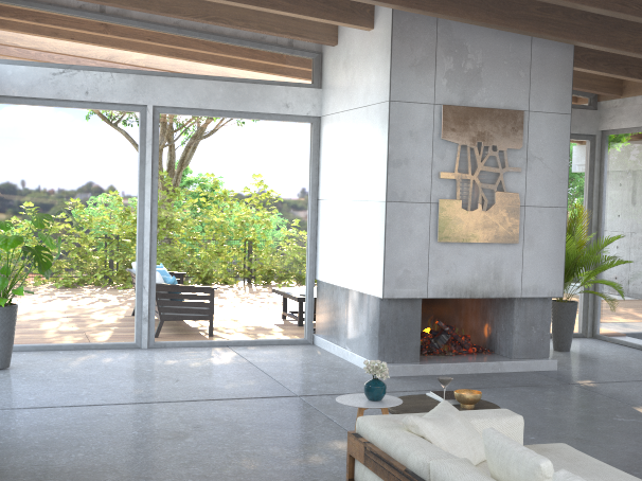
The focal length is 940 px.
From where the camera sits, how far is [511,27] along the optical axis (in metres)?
8.72

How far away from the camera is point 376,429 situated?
495 cm

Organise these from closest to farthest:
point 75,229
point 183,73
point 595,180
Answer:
point 75,229 < point 183,73 < point 595,180

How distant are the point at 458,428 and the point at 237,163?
251 inches

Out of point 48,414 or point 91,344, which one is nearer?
point 48,414

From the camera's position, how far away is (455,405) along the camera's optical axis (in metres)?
5.88

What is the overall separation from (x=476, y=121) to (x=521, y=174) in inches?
29.7

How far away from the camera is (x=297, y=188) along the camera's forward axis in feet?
36.1

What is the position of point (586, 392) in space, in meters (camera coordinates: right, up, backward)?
(2.47, -1.41, -8.62)

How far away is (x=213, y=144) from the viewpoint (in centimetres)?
1069

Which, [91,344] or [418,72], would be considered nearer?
[418,72]

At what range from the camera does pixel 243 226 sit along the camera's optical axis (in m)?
10.8

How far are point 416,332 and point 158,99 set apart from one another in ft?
12.6

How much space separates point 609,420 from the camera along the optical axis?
24.6ft

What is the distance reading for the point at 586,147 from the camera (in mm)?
12234

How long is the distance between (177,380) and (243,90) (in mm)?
3619

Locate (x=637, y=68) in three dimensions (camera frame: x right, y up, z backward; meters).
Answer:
(3.56, 1.94, -10.44)

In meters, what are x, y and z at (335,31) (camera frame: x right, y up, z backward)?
(0.16, 2.33, -10.47)

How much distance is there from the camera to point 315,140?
36.1 feet

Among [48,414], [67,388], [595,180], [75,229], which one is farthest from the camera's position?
[595,180]

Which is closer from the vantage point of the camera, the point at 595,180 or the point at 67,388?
the point at 67,388

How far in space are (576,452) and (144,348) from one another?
621 cm

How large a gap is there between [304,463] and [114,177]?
17.2 feet
